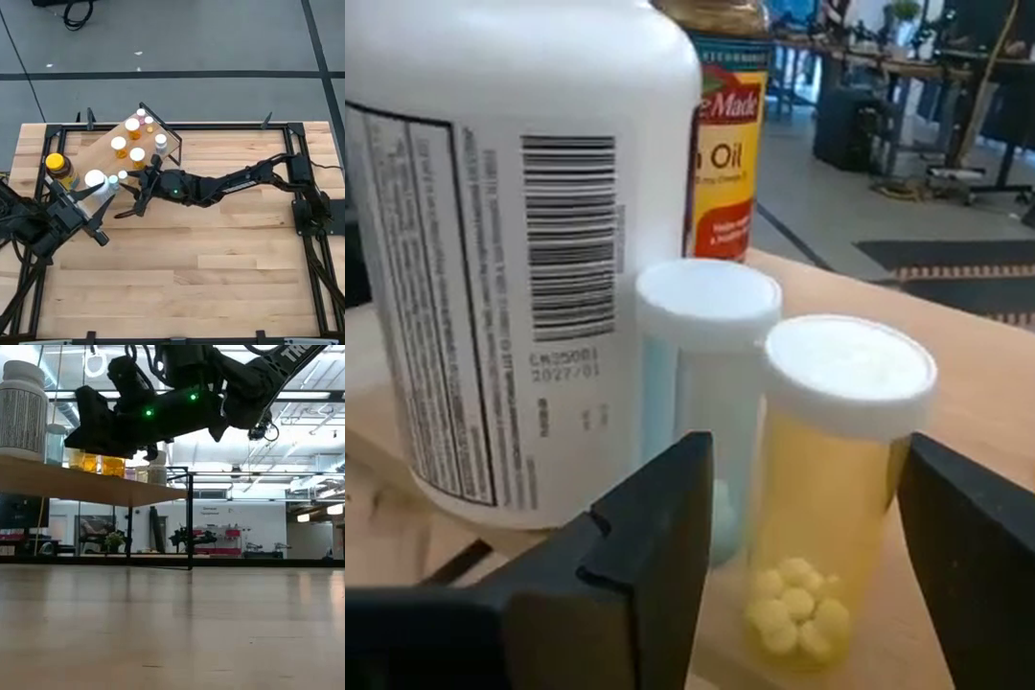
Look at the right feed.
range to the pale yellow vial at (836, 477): 9.2 centimeters
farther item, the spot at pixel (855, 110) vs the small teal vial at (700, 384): The spot at pixel (855, 110)
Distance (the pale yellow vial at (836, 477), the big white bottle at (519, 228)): 6.5 centimeters
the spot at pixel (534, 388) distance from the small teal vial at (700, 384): 3.3 centimeters
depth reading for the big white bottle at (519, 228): 10.6 centimeters
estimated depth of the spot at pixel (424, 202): 10.5 centimeters
